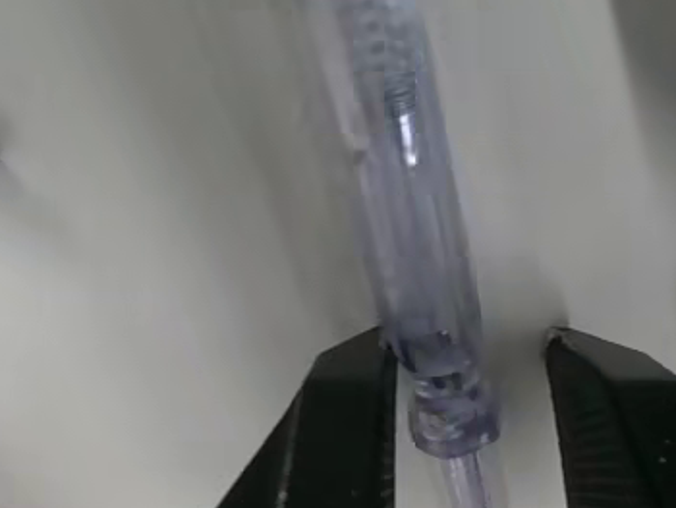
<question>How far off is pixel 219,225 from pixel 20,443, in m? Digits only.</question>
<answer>0.044</answer>
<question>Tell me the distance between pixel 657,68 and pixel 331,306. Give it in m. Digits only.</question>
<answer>0.045</answer>
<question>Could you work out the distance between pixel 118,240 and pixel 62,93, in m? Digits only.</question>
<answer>0.017</answer>
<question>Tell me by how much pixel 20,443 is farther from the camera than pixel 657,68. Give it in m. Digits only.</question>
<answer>0.029</answer>
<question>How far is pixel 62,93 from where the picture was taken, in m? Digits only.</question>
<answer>0.084</answer>
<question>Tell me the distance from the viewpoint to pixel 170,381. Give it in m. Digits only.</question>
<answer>0.099</answer>
